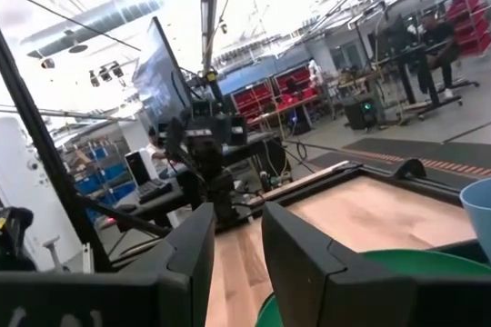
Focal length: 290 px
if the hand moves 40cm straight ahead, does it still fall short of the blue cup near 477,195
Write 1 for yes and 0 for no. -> 0
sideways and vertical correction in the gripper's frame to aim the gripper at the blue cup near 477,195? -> Right 27.2cm; down 8.2cm.
